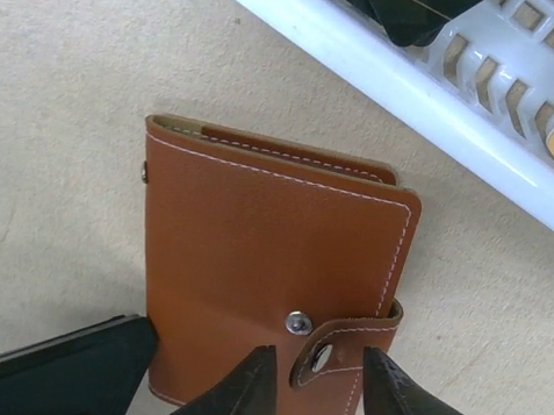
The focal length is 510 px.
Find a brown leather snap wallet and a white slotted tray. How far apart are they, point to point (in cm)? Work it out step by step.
Brown leather snap wallet: at (281, 219), depth: about 14.2 cm
White slotted tray: at (301, 19), depth: about 9.0 cm
Offset across the image: about 3.2 cm
Depth offset = 14.2 - 9.0 = 5.2 cm
Total distance = sqrt(offset across the image^2 + depth offset^2) = sqrt(3.2^2 + 5.2^2) = 6.1 cm
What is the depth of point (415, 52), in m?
0.099
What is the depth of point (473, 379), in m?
0.183
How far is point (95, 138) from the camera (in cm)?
15.3
